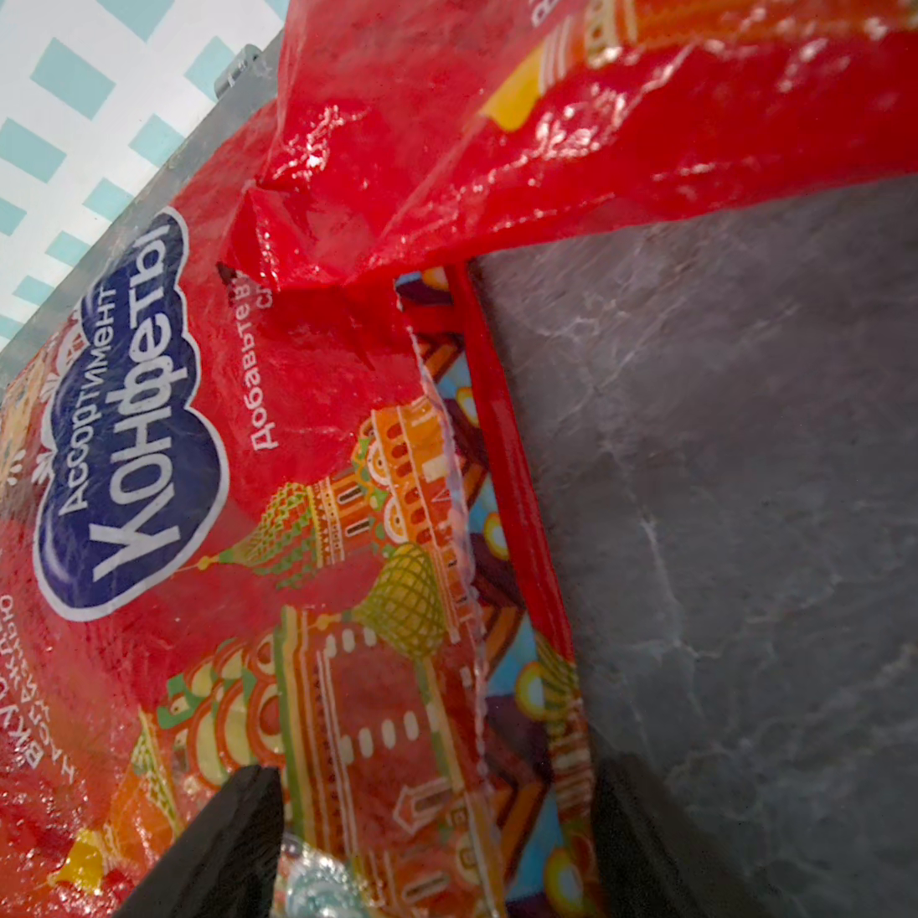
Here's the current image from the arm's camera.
Q1. Ignoring left-right and up-down, how far ahead of the fingers along the tool axis is the glossy red candy bag near <256, 584>?
A1. ~1.6 in

Q2. How far laterally do the gripper fingers have to travel to be aligned with the glossy red candy bag near <256, 584>?
A2. left 1.6 in

Q3. by how far is the glossy red candy bag near <256, 584> above or below the gripper axis in the wrist cam image
A3. up 0.6 in

